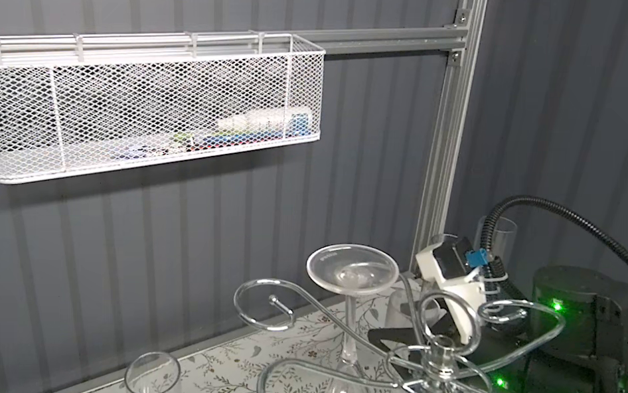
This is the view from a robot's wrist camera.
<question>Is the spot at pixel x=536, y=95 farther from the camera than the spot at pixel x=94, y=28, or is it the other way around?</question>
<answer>the spot at pixel x=536, y=95</answer>
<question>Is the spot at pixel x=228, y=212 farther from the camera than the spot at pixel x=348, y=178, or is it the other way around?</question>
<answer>the spot at pixel x=348, y=178</answer>
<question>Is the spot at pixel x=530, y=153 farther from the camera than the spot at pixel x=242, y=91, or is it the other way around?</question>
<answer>the spot at pixel x=530, y=153</answer>
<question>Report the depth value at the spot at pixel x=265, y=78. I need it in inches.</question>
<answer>about 21.9 inches</answer>
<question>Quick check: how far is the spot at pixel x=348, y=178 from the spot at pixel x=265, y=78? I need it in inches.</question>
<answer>about 12.8 inches</answer>
